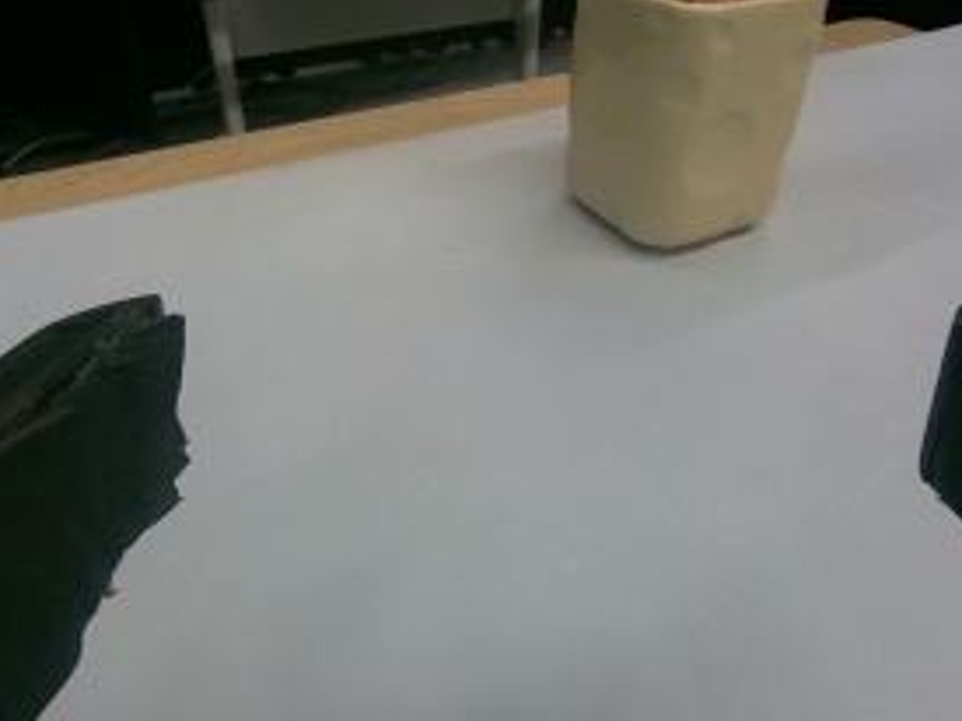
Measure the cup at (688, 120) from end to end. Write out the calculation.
Actual span: about 10.1 cm
Endpoints: (676, 242), (701, 5)
Span in the image = sqrt((701 - 676)^2 + (242 - 5)^2) = 238 px
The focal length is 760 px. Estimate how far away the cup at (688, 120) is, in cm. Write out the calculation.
Depth = focal length * actual span / span in the image = 760 * 10.1 / 238 = 32.3 cm
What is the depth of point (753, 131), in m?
0.320
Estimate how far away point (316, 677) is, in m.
0.190
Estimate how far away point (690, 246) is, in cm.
35.2
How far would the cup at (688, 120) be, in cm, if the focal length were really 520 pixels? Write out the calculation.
Depth = focal length * actual span / span in the image = 520 * 10.1 / 238 = 22.1 cm
